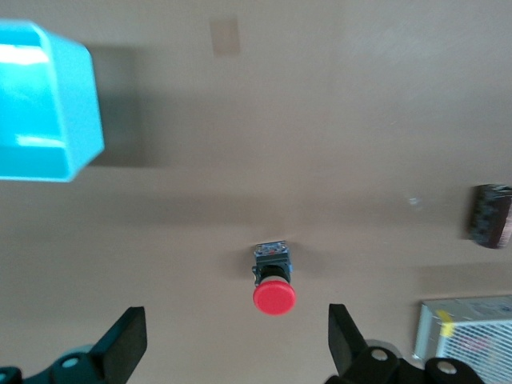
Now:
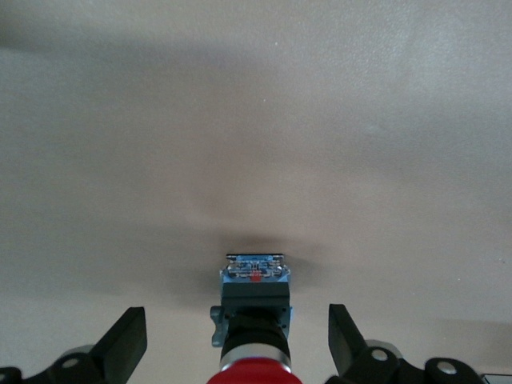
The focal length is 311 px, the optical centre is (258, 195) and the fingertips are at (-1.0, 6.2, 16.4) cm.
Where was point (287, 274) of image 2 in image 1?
[287, 249]
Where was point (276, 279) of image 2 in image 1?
[282, 252]
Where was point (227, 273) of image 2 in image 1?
[258, 252]
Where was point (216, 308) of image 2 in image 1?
[254, 267]
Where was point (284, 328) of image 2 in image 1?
[287, 274]
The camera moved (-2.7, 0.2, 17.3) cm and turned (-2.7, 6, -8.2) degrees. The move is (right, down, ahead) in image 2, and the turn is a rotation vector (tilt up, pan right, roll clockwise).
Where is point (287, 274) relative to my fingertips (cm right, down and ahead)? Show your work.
Same point in image 1: (287, 249)
Lens distortion: small
Without the rotation = (287, 249) rotated by (2.7, -6, 8.2) degrees = (247, 235)
Shift in x = 247 - 287 = -40 px
Pixels from centre = 247 - 258 = -11 px
Depth = (focal length * move right - pixels from centre * move ahead) / shift = (311 * (-2.7) - (-11) * 17.3) / (-40) = (-839.7 - (-190.3)) / (-40) = -649.4 / (-40) = 16.2 cm
Right of the camera = (x - centre x) * depth / focal length = (287 - 258) * 16.2 / 311 = 1.5 cm
Down from the camera = (y - centre y) * depth / focal length = (274 - 195) * 16.2 / 311 = 4.1 cm
Offset = (right, down, depth) - fingertips = (1.5, 4.1, 16.2) - (-1.0, 6.2, 16.4) = (2.5, -2.1, -0.2) cm
Would closing now pinch that exact spot? no
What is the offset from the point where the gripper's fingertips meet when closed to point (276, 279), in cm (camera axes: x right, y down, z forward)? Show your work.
Same point in image 1: (282, 252)
Lens distortion: small
Without the rotation = (282, 252) rotated by (2.7, -6, 8.2) degrees = (242, 237)
Shift in y = 237 - 279 = -42 px
Pixels from centre = 237 - 195 = 42 px
Depth = (focal length * move down - pixels from centre * move ahead) / shift = (311 * 0.2 - 42 * 17.3) / (-42) = (62.2 - 726.6) / (-42) = -664.4 / (-42) = 15.8 cm
Right of the camera = (x - centre x) * depth / focal length = (276 - 258) * 15.8 / 311 = 0.9 cm
Down from the camera = (y - centre y) * depth / focal length = (279 - 195) * 15.8 / 311 = 4.3 cm
Offset = (right, down, depth) - fingertips = (0.9, 4.3, 15.8) - (-1.0, 6.2, 16.4) = (1.9, -1.9, -0.6) cm
Would closing now pinch that exact spot? no
